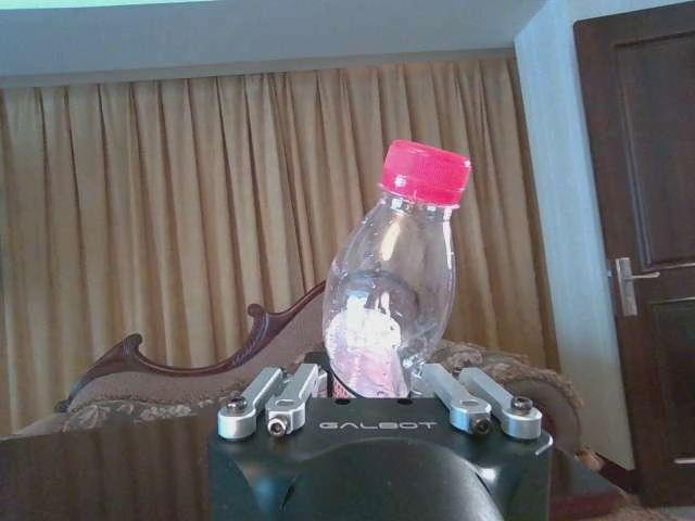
Comparing how far the point at 340,124 and the point at 534,156 are from the camera, the farther is the point at 340,124.
The depth of the point at 218,104 is 2.51 metres.
The point at 244,315 sits 2.41 metres from the camera.
The vector from the point at 244,315 to the point at 218,104 has a length of 1.25 metres.
Seen from the camera, the point at 149,386 lies at a depth of 1.81 metres.
The point at 290,43 has a depth from the camera of 2.17 metres.
